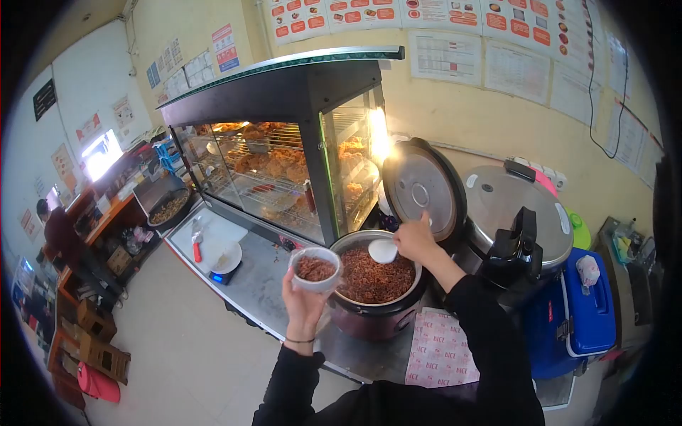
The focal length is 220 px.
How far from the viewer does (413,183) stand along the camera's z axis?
500 millimetres

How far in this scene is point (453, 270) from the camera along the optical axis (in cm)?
33.2

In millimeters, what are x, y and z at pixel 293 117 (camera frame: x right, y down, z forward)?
(-82, -180, 390)

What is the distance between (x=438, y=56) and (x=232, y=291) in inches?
46.78

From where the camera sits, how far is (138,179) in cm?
160.7

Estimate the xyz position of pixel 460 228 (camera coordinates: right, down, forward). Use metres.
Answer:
(0.248, 0.034, 0.387)

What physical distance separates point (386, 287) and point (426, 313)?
0.739 ft

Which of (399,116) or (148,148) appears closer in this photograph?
(399,116)

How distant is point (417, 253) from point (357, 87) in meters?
0.411

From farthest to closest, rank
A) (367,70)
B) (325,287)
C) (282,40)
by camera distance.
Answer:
(282,40) → (367,70) → (325,287)

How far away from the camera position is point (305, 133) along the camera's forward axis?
40.2cm

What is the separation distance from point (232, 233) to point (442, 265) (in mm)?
861

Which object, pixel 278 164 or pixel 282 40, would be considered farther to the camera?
pixel 282 40

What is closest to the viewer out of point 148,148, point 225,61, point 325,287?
point 325,287

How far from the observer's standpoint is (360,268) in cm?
53.6

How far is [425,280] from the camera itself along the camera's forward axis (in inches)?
17.81

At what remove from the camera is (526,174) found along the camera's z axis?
460 mm

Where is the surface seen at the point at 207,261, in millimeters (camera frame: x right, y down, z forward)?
(-539, 209, 786)

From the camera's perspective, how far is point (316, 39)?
0.780m

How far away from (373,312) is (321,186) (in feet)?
0.971

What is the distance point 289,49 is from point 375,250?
1.020 m

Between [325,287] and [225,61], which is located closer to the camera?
[325,287]

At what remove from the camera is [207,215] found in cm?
103.8
